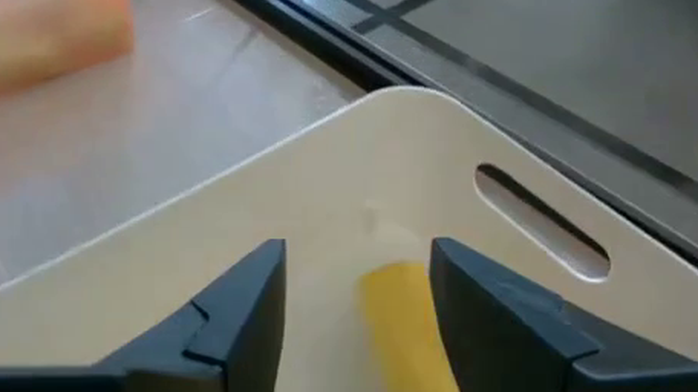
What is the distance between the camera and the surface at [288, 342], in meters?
Looks like 0.202 meters.
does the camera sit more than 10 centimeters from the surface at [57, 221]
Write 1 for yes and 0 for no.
1
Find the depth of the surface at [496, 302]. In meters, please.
0.079 meters.
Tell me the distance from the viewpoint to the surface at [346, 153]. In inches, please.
The camera is 7.3 inches from the surface at [346, 153].
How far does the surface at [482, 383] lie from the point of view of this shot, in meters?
Looks like 0.086 meters.
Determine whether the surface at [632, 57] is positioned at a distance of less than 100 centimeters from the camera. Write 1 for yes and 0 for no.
0
